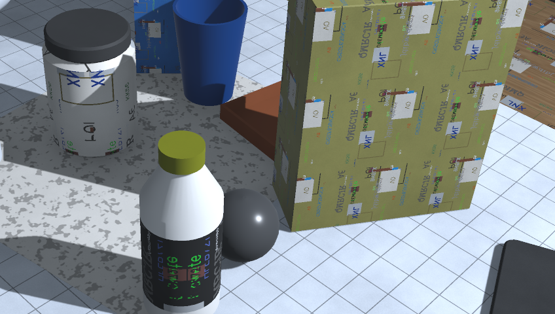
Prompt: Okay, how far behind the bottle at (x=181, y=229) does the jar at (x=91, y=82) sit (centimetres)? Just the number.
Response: 14.7

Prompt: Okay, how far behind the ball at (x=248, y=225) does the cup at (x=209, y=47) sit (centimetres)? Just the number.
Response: 15.3

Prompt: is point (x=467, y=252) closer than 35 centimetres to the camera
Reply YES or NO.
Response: NO

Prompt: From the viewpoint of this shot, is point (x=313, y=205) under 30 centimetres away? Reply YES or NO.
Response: NO

